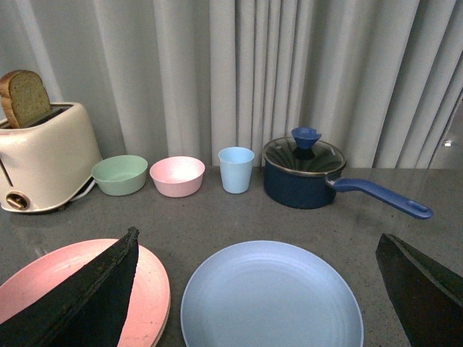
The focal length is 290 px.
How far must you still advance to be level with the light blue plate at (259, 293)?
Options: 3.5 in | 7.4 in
7.4 in
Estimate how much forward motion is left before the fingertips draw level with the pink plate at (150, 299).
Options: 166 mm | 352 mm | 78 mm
166 mm
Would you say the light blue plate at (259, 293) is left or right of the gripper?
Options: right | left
right
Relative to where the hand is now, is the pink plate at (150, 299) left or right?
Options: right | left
left
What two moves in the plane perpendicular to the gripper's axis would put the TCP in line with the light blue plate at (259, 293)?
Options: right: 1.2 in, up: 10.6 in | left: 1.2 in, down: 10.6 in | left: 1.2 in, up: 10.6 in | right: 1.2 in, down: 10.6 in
right: 1.2 in, down: 10.6 in
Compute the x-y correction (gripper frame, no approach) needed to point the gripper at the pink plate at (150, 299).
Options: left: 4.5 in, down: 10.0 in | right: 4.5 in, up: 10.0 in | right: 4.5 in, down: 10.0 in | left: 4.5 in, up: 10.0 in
left: 4.5 in, down: 10.0 in
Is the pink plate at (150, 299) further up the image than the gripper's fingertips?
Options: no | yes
no
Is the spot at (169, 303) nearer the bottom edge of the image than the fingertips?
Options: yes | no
yes
